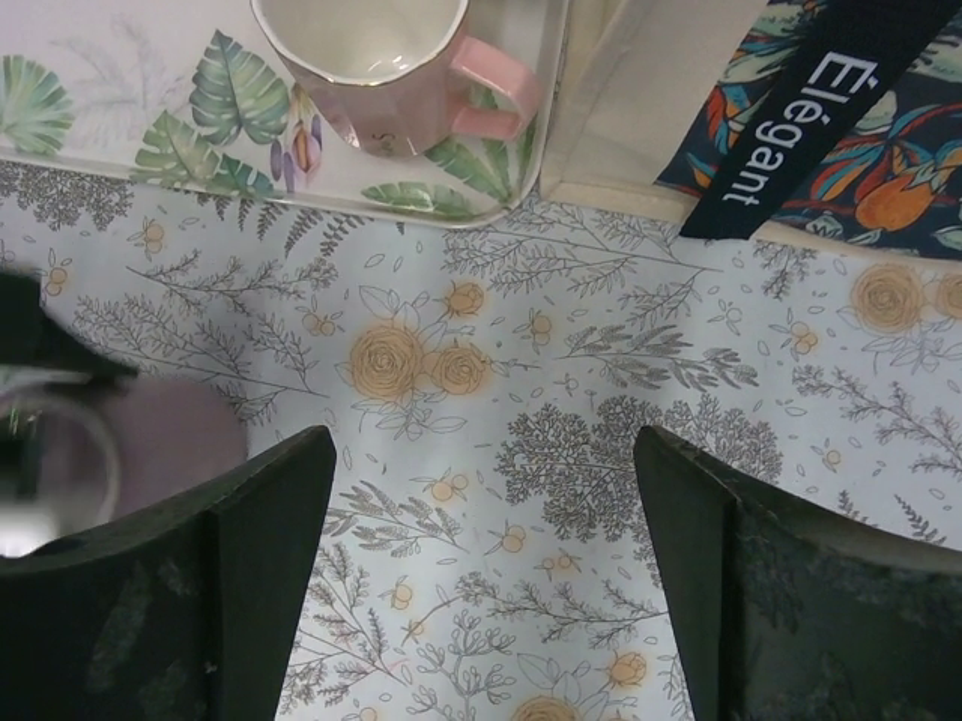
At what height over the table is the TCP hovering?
17.7 cm
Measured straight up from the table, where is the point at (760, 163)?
6.9 cm
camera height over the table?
32.6 cm
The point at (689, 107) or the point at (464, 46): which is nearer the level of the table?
the point at (689, 107)
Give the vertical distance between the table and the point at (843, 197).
5.9 cm
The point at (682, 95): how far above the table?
8.9 cm
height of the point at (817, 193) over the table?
5.8 cm
